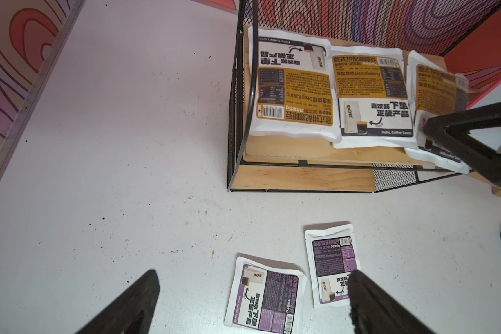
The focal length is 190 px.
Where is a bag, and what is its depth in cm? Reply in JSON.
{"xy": [294, 109], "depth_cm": 19.3}
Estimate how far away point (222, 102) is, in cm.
38.2
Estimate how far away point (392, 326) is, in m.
0.067
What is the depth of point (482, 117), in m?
0.177
